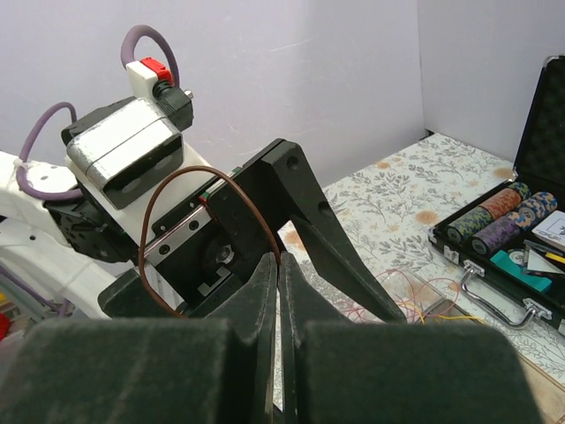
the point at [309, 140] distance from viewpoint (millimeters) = 841
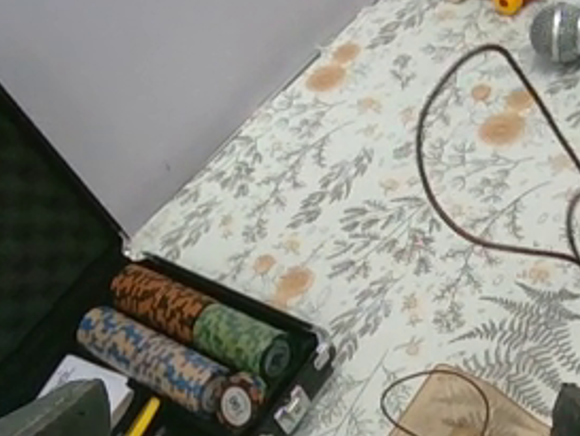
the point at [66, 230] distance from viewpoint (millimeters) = 675
